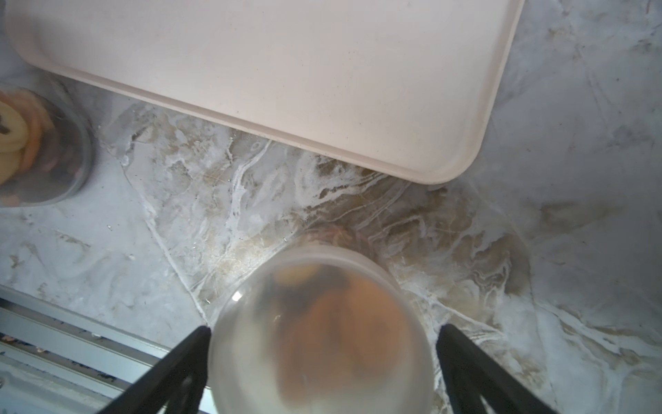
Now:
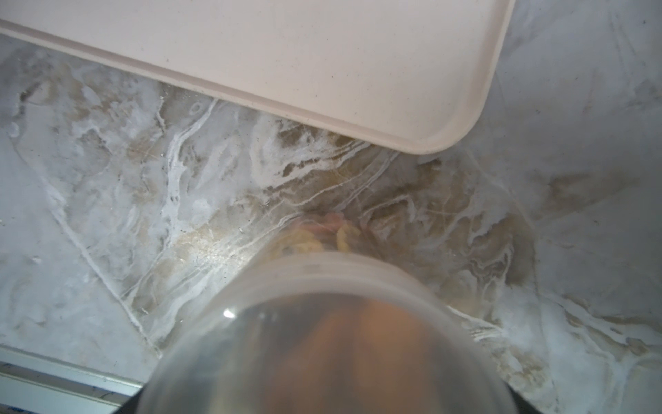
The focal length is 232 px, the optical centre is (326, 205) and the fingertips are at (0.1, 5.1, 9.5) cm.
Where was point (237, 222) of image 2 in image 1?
[282, 233]
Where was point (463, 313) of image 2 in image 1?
[467, 316]
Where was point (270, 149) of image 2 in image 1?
[310, 177]
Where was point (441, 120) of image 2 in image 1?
[445, 157]
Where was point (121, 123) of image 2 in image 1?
[200, 156]
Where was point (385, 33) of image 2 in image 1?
[401, 91]
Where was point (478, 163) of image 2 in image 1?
[478, 191]
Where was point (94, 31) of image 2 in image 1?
[187, 91]
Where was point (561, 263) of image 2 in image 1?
[554, 277]
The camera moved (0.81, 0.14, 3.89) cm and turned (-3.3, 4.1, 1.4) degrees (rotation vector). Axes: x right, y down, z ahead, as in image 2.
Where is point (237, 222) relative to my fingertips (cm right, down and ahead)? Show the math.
Same point in image 1: (282, 233)
Lens distortion: small
Corrected for the turn = (282, 233) rotated by (3.3, -4.1, -1.4) degrees = (265, 221)
Parallax in x = 265 - 237 = 28 px
Pixels from centre = 265 - 326 = -61 px
Depth = (focal length × move right - pixels from centre × move ahead) / parallax = (232 × 0.81 - (-61) × 3.89) / 28 = (187.92 - (-237.29)) / 28 = 425.21 / 28 = 15.2 cm
Right of the camera = (x - centre x) × depth / focal length = (237 - 326) × 15.2 / 232 = -5.8 cm
Down from the camera = (y - centre y) × depth / focal length = (222 - 205) × 15.2 / 232 = 1.1 cm
Offset = (right, down, depth) - fingertips = (-5.8, 1.1, 15.2) - (0.1, 5.1, 9.5) = (-5.9, -4.0, 5.7) cm
Between the fingers? no
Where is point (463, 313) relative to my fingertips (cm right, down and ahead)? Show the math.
Same point in image 1: (467, 316)
Lens distortion: small
Corrected for the turn = (467, 316) rotated by (3.3, -4.1, -1.4) degrees = (444, 293)
Parallax in y = 293 - 313 = -20 px
Pixels from centre = 293 - 205 = 88 px
Depth = (focal length × move down - pixels from centre × move ahead) / parallax = (232 × 0.14 - 88 × 3.89) / (-20) = (32.48 - 342.32) / (-20) = -309.84 / (-20) = 15.5 cm
Right of the camera ≈ 9.2 cm
Down from the camera ≈ 6.7 cm
Offset = (right, down, depth) - fingertips = (9.2, 6.7, 15.5) - (0.1, 5.1, 9.5) = (9.1, 1.6, 6.0) cm
Between the fingers? no
